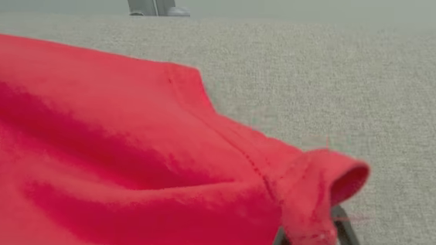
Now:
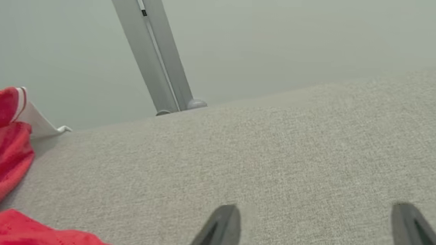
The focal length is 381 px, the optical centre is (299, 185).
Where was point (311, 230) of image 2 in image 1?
hidden
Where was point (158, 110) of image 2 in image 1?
[131, 10]
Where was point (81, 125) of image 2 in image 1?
[40, 10]
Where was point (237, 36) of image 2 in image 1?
out of view
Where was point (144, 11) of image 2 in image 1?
out of view
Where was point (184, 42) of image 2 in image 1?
out of view
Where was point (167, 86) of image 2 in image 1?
out of view
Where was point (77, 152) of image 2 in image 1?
out of view
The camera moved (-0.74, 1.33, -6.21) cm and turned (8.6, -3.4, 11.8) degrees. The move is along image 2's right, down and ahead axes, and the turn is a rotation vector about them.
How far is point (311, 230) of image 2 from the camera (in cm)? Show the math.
Same point in image 1: hidden, so can't triangulate
Depth by eye ≈ 22.0 cm
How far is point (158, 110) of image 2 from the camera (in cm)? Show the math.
Same point in image 1: (131, 10)
Lens distortion: small
Without the rotation = (131, 10) rotated by (-8.6, 3.4, -11.8) degrees = (140, 111)
Shift in x = 140 - 158 = -18 px
Pixels from centre = 140 - 299 = -159 px
Depth = (focal length · move right - pixels from centre · move ahead) / shift = (381 · (-0.74) - (-159) · (-6.21)) / (-18) = (-281.94 - 987.39) / (-18) = -1269.33 / (-18) = 70.5 cm
